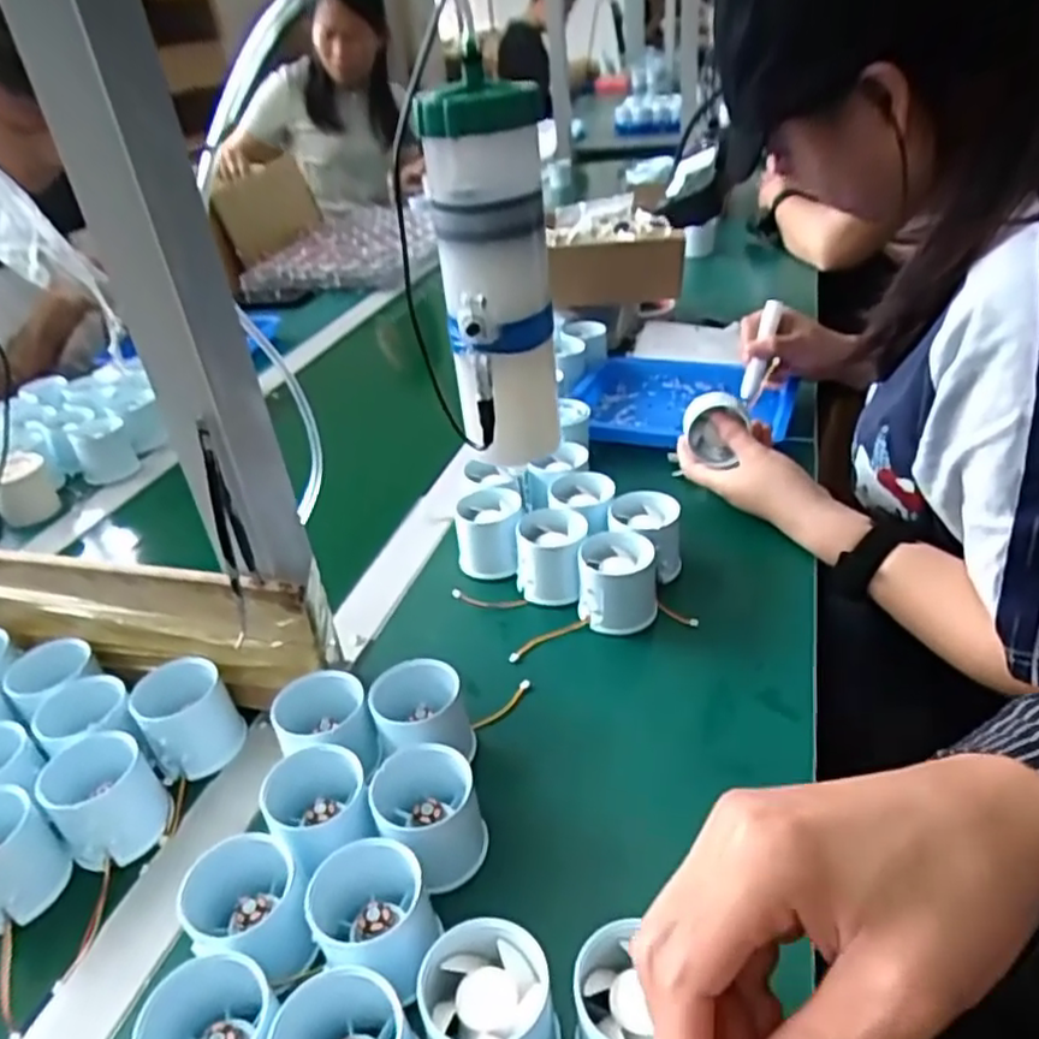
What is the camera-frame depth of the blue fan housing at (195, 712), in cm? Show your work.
Edges: (159, 665), (216, 773)
Physical span across the view ~ 7.4 cm
Span in pixels = sqrt((216 - 159)**2 + (773 - 665)**2) = 122 px
Focal length ~ 790 px
Distance = focal length * physical span / span in pixels = 790 * 7.4 / 122 = 47.9 cm
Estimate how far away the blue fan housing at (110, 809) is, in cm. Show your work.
Edges: (70, 746), (140, 858)
Physical span across the view ~ 7.3 cm
Span in pixels = sqrt((140 - 70)**2 + (858 - 746)**2) = 132 px
Distance = focal length * physical span / span in pixels = 790 * 7.3 / 132 = 43.7 cm
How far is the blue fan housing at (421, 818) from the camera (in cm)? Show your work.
Edges: (409, 747), (448, 893)
Physical span across the view ~ 7.7 cm
Span in pixels = sqrt((448 - 409)**2 + (893 - 747)**2) = 151 px
Distance = focal length * physical span / span in pixels = 790 * 7.7 / 151 = 40.3 cm
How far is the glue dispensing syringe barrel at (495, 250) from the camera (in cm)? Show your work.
Edges: (471, 37), (498, 464)
Physical span across the view ~ 21.3 cm
Span in pixels = sqrt((498 - 471)**2 + (464 - 37)**2) = 428 px
Distance = focal length * physical span / span in pixels = 790 * 21.3 / 428 = 39.3 cm
